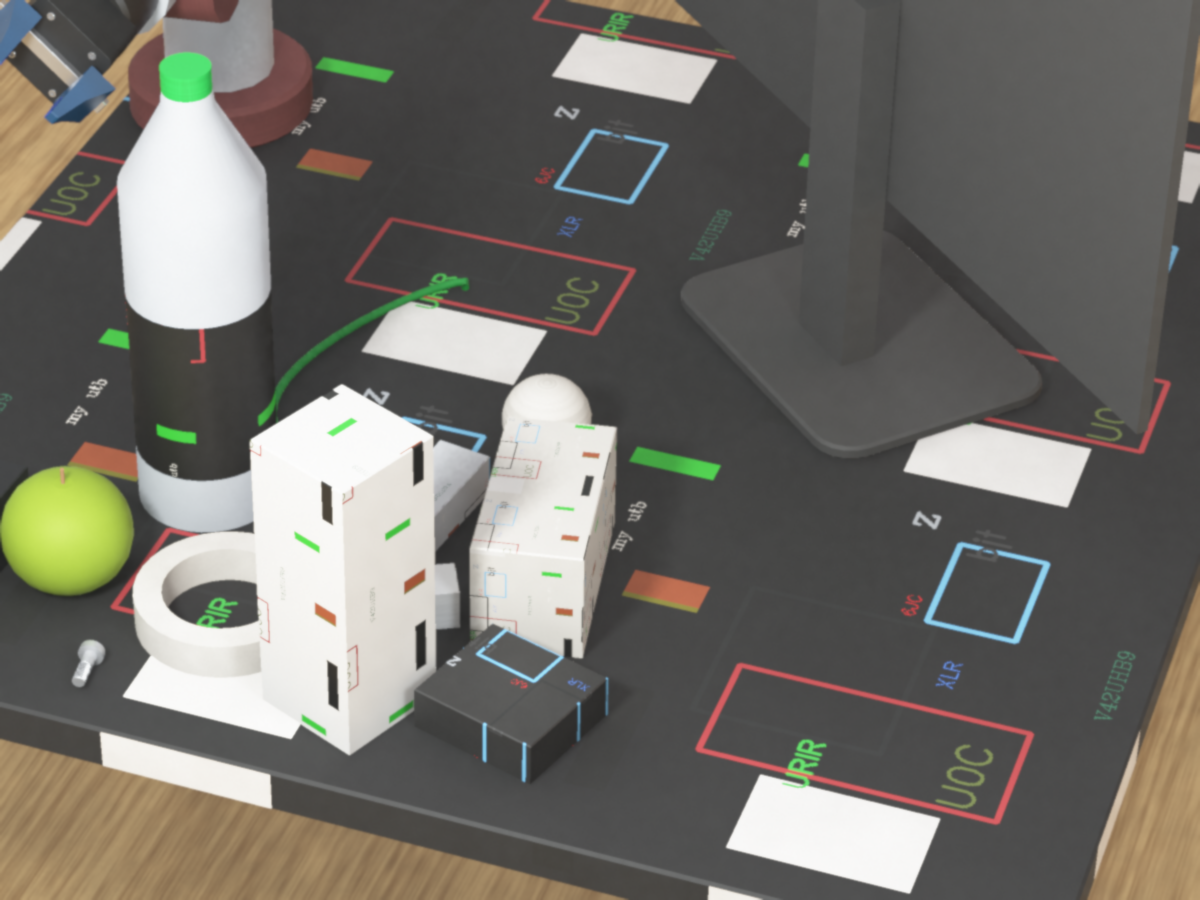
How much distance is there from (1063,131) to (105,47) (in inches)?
22.78

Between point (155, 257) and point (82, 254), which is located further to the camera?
point (82, 254)

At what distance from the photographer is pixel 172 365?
227.3 cm

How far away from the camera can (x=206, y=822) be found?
10.433ft

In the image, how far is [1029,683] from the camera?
2246 millimetres

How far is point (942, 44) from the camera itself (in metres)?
2.301

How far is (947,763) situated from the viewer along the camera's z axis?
2.188 m

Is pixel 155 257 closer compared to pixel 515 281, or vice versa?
pixel 155 257

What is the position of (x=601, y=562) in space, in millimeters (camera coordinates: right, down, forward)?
(1, 69, 2309)

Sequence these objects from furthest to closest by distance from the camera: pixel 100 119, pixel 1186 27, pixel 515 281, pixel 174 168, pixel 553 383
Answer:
pixel 100 119 > pixel 515 281 > pixel 553 383 > pixel 174 168 > pixel 1186 27

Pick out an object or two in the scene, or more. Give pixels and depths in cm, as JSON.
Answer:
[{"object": "bolt", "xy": [88, 659], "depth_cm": 223.1}]

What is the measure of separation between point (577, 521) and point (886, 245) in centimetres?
45.4

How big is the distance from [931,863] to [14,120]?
218.0cm

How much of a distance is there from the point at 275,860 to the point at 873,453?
916 millimetres

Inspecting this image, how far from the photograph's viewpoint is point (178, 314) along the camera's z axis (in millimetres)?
2249

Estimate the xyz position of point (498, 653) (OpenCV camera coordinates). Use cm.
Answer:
(-6.0, 11.9, 221.4)

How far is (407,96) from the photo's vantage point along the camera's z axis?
276.0cm

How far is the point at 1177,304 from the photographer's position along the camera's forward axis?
256.4cm
